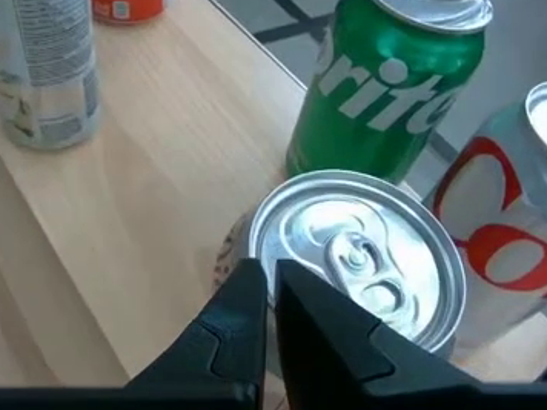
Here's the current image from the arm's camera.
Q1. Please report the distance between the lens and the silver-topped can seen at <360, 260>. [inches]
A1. 4.9 in

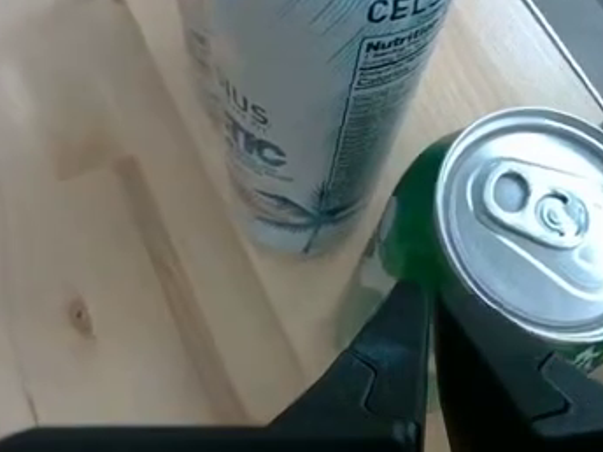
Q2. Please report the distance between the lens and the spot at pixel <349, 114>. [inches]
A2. 5.3 in

